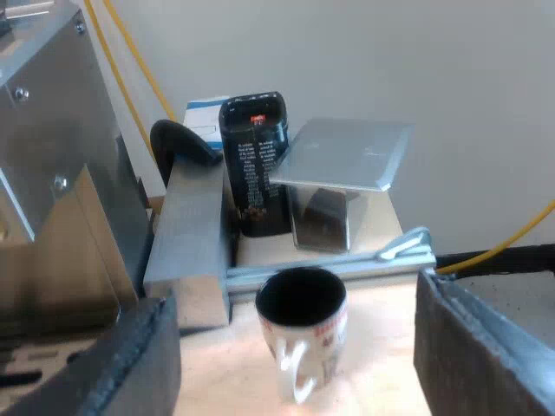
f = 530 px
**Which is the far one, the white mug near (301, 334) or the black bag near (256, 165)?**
the black bag

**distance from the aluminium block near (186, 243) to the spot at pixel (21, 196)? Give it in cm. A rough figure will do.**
26 centimeters

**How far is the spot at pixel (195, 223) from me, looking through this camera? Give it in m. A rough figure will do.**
0.62 meters

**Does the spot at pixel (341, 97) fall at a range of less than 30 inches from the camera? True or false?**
false

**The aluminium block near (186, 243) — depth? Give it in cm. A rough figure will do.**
59 centimeters

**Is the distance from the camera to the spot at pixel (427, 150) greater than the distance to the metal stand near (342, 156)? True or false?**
true

